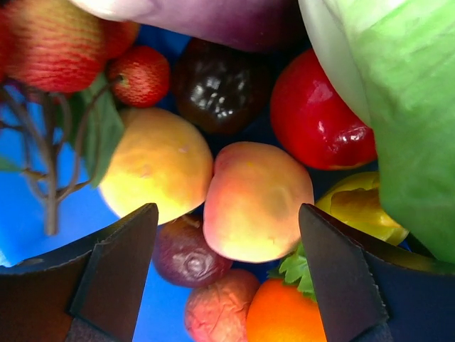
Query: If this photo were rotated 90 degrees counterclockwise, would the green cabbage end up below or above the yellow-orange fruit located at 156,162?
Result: Above.
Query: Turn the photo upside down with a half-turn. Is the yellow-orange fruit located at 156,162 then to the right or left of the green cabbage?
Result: Right.
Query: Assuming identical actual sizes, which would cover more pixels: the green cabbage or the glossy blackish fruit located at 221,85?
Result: The green cabbage.
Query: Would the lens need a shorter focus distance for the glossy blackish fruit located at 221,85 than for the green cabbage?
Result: No.
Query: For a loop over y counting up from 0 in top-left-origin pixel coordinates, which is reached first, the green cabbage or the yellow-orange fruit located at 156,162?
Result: The green cabbage.
